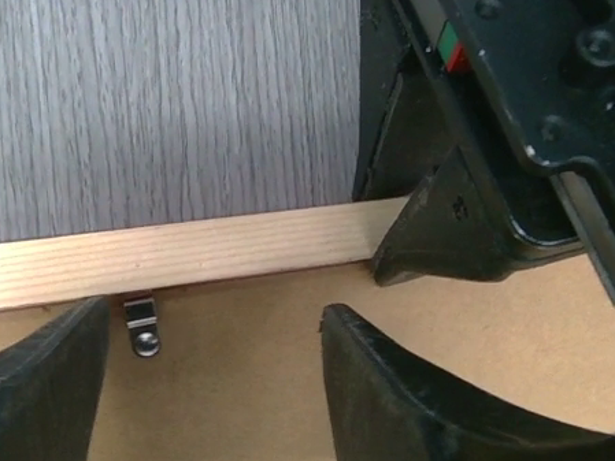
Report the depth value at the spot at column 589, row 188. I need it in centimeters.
8.0cm
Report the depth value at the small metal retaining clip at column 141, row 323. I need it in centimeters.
14.7cm
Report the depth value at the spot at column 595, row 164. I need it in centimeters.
7.9cm
